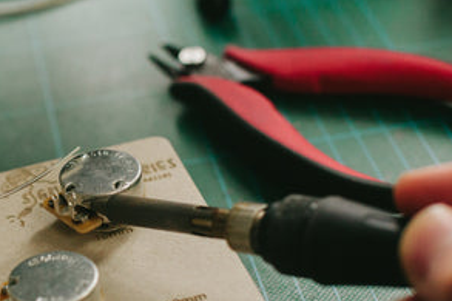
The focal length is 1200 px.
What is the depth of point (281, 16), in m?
0.456
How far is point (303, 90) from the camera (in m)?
0.406
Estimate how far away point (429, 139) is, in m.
0.390
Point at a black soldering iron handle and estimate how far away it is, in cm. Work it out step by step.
Position in the image: (330, 241)
Endpoints: (253, 227), (397, 252)
Span in the image = √((397 − 253)² + (252 − 227)²) = 146 px
Physical span ≈ 3.5 cm
Distance = focal length × physical span / span in the image = 1200 × 3.5 / 146 = 28.8 cm
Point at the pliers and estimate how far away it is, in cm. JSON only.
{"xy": [320, 79], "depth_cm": 40.3}
